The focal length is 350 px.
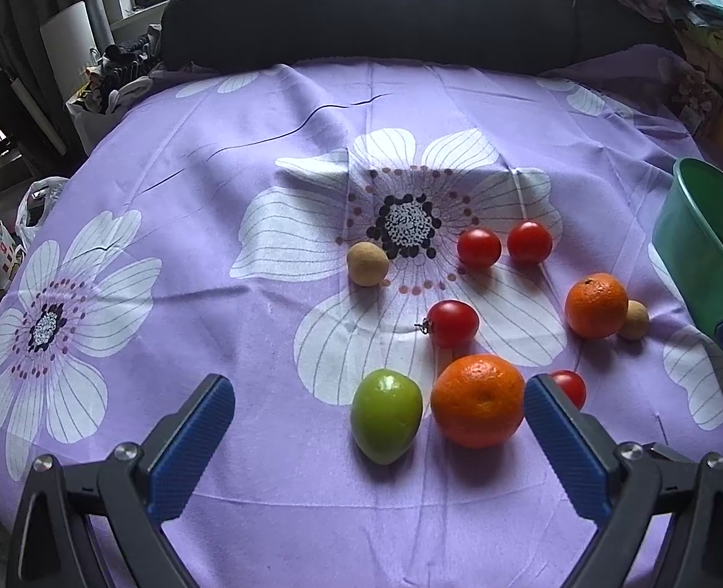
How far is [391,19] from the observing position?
1.407 feet

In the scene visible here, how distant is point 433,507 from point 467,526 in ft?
0.061

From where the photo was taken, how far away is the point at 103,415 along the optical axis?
0.545ft

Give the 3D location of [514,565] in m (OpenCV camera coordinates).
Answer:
(0.063, 0.119, 0.106)

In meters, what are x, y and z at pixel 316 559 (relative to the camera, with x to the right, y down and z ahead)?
(-0.020, 0.109, 0.112)

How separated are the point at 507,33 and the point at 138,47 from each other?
682 mm

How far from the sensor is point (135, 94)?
451mm

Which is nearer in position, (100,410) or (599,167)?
(100,410)

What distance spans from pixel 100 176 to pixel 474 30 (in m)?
0.588

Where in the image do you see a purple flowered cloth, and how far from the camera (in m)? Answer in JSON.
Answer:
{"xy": [245, 504], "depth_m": 0.128}

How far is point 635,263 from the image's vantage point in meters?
0.196

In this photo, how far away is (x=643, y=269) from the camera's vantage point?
0.189m

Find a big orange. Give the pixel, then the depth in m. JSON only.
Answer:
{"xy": [478, 398], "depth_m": 0.140}

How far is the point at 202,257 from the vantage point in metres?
0.227

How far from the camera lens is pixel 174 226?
25.4cm

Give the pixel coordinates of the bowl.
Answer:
(683, 202)

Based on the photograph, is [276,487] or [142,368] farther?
[142,368]

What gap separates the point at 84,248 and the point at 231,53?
428 millimetres

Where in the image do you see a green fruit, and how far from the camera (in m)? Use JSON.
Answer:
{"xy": [387, 415], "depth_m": 0.147}

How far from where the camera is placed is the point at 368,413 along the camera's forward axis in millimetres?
148
